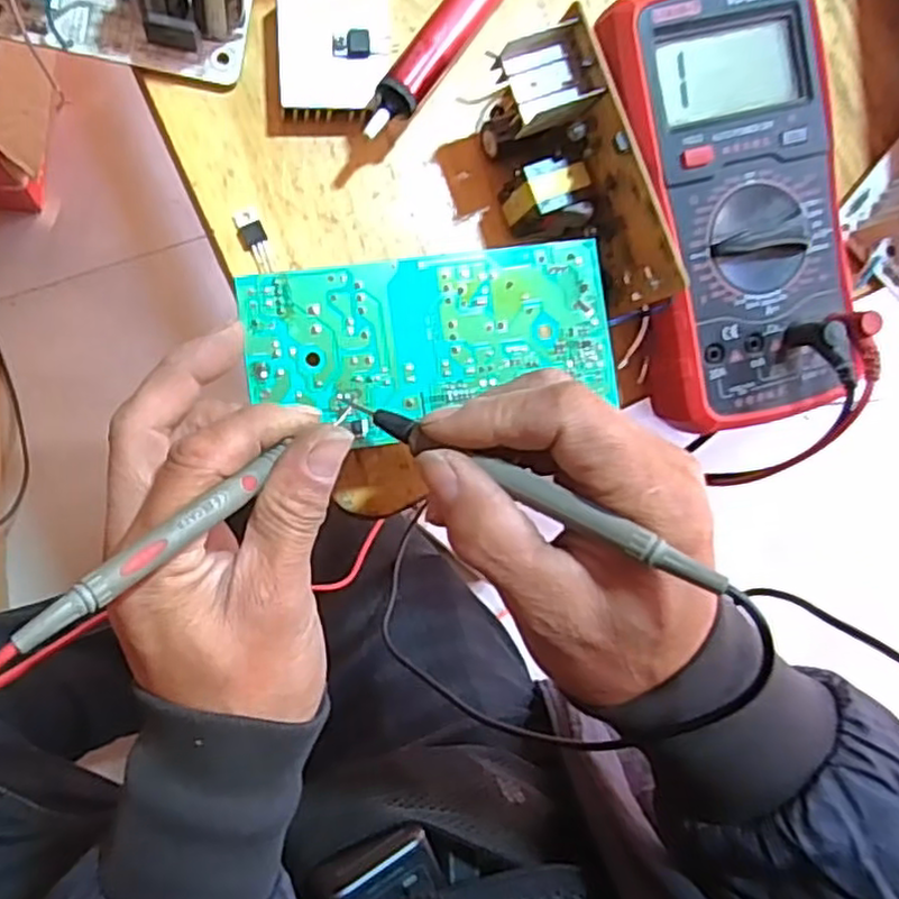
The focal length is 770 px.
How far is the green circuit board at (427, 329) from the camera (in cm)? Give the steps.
Opposite edges: (245, 365), (609, 324)
Actual span: about 14.6 cm
Span in the image = sqrt((609 - 245)^2 + (365 - 324)^2) = 366 px
Depth = focal length * actual span / span in the image = 770 * 14.6 / 366 = 30.7 cm
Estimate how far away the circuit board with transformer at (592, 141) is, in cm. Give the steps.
Opposite edges: (514, 40), (622, 315)
Actual span: about 12.3 cm
Span in the image = sqrt((622 - 514)^2 + (315 - 40)^2) = 295 px
Depth = focal length * actual span / span in the image = 770 * 12.3 / 295 = 32.1 cm
